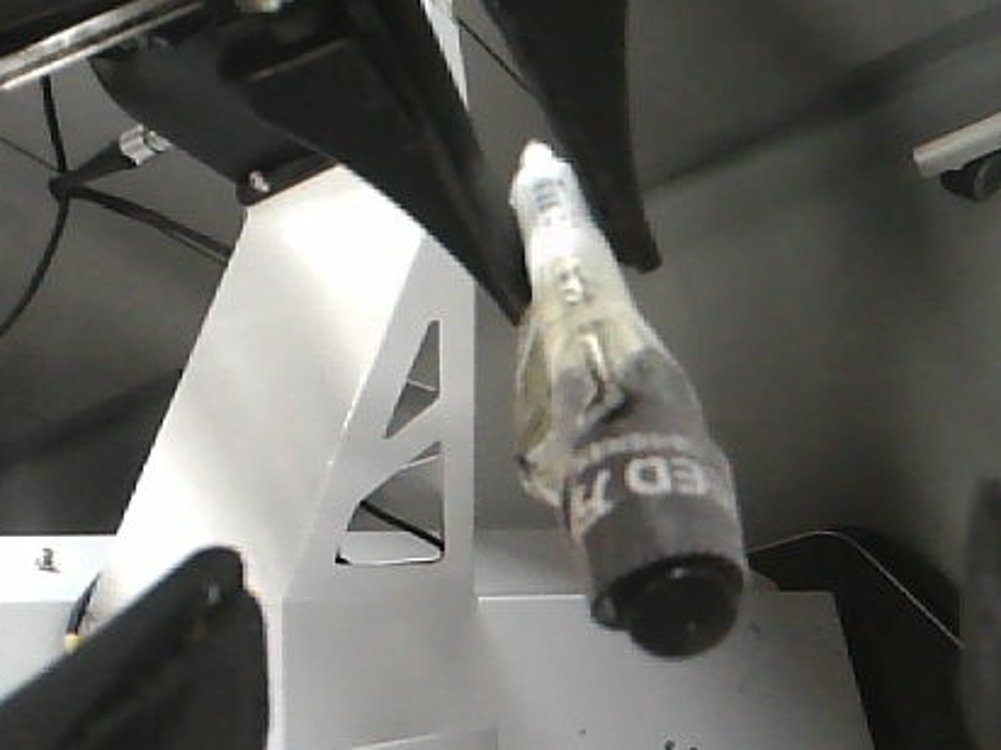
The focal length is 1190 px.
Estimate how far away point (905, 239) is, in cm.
122.0
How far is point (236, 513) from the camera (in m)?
0.54
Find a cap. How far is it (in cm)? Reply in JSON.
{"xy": [671, 605], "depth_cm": 12.7}
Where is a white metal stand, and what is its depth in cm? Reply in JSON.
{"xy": [389, 447], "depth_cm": 52.3}
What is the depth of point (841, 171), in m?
1.29
